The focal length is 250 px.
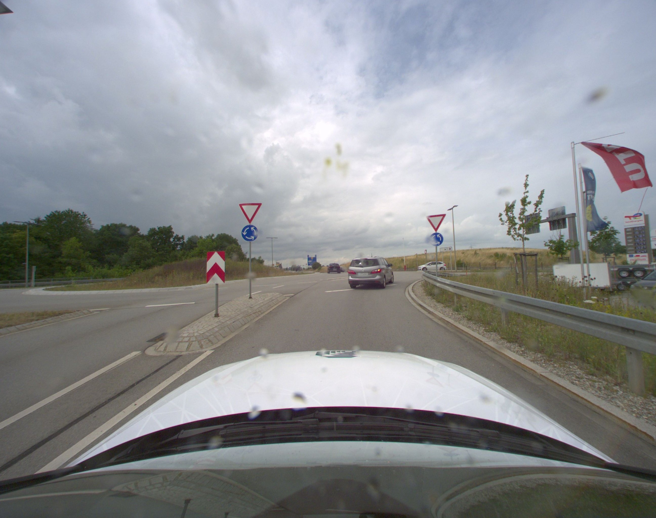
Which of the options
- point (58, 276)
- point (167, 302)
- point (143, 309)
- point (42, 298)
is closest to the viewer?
point (143, 309)

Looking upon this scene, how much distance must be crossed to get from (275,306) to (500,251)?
6848cm

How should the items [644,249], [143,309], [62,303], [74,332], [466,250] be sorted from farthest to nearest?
1. [466,250]
2. [644,249]
3. [62,303]
4. [143,309]
5. [74,332]

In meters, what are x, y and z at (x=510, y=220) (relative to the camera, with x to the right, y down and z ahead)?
(7.56, -1.54, 10.42)

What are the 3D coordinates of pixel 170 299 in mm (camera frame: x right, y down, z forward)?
(-6826, 1749, 10320)

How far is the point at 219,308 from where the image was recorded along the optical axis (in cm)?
798

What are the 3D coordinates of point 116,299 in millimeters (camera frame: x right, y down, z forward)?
(-9783, 1891, 11120)

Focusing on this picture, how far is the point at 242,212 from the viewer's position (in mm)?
8673

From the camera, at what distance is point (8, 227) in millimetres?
46408

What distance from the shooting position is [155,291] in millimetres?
14697

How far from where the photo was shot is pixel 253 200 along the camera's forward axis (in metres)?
8.76

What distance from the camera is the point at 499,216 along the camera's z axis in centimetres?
1104

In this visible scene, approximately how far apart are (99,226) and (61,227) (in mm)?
8834

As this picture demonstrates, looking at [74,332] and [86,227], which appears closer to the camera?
[74,332]

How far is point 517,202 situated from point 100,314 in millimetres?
15694

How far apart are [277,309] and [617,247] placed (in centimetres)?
3016

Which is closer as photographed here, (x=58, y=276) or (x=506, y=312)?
(x=506, y=312)

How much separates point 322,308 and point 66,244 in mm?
65494

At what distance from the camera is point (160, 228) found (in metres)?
67.9

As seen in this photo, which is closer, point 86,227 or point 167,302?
point 167,302

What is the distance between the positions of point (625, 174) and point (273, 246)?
16.3m

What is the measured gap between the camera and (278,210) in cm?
873

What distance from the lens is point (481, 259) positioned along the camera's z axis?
5231 cm
